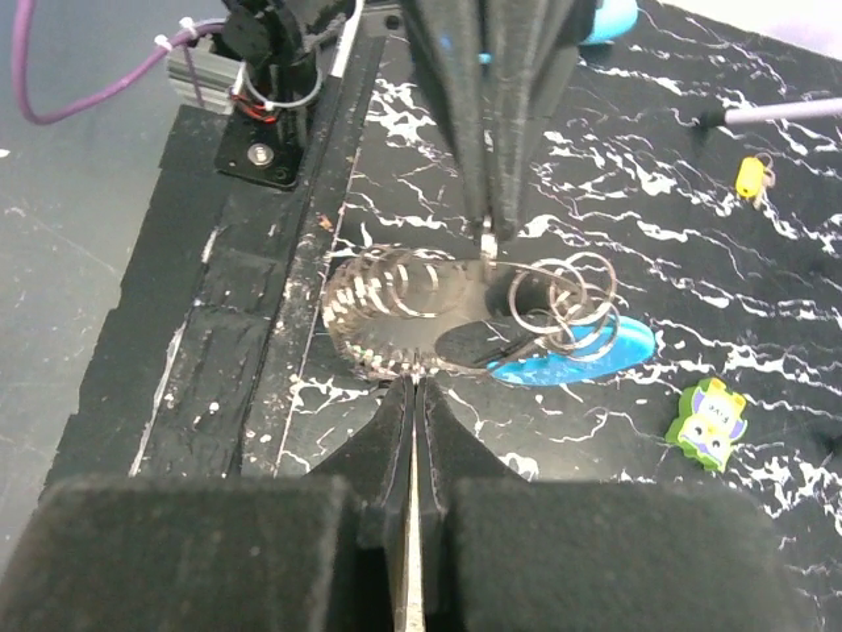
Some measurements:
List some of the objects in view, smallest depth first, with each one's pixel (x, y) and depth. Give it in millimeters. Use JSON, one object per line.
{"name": "green owl toy", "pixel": [709, 420], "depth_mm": 438}
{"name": "white stick", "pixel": [813, 108], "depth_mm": 457}
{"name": "yellow key tag", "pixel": [754, 178], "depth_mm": 534}

